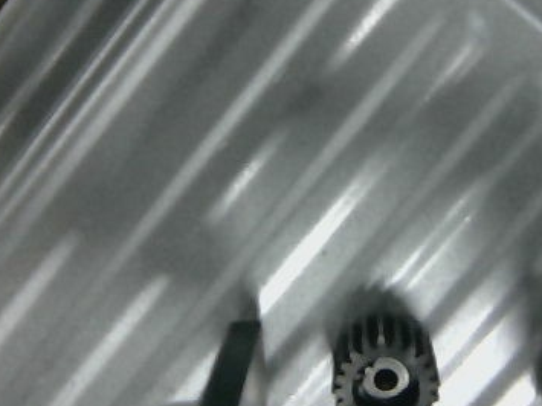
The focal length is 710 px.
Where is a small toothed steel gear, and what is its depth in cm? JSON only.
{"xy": [385, 373], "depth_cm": 14.0}
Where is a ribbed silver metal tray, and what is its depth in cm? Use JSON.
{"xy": [327, 52], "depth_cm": 14.1}
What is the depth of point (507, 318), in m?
0.148
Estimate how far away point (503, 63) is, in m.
0.141
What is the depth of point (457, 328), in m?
0.148
